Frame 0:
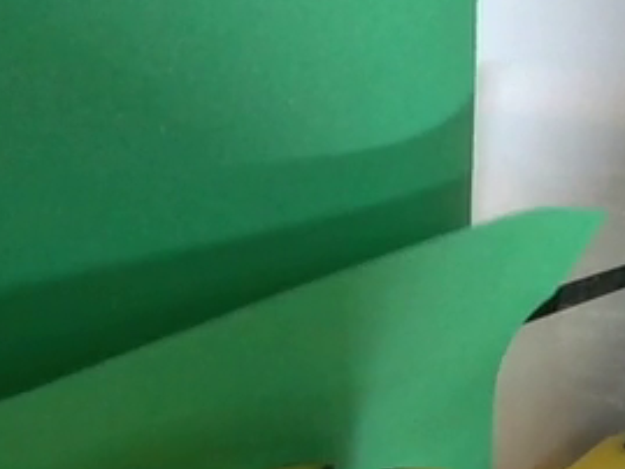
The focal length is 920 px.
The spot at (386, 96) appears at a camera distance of 9.6 cm.
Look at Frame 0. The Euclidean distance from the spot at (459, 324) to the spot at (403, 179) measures 1.8 cm.
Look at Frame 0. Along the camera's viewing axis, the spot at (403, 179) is 10.1 cm out.
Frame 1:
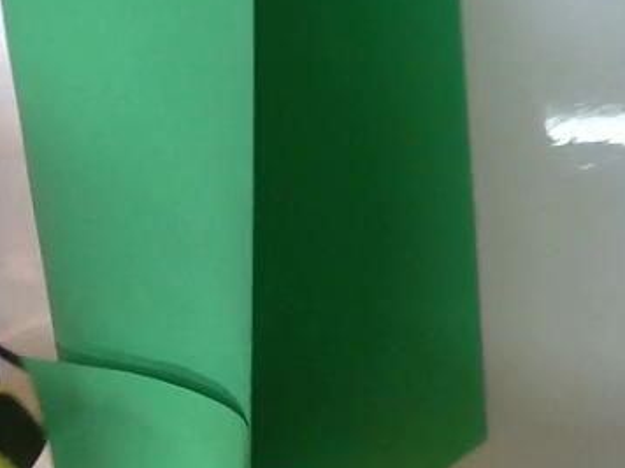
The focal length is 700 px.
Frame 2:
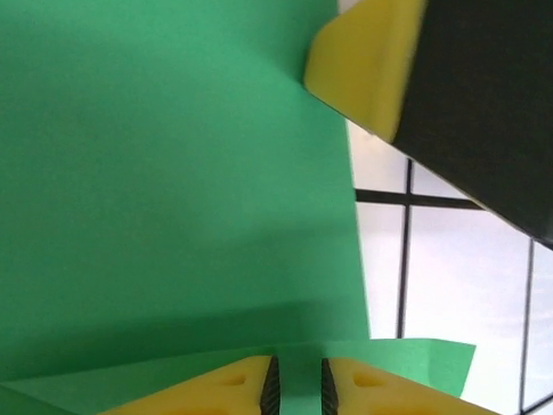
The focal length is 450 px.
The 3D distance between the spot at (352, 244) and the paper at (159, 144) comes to 6.5 cm.
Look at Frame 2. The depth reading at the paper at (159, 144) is 9.6 cm.
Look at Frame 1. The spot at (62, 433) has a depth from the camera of 13.9 cm.
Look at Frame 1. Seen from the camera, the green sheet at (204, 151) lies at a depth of 10.0 cm.
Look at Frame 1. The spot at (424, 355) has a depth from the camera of 8.4 cm.
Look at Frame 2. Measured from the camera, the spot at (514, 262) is 20.0 cm away.
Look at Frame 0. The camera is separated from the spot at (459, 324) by 10.4 cm.
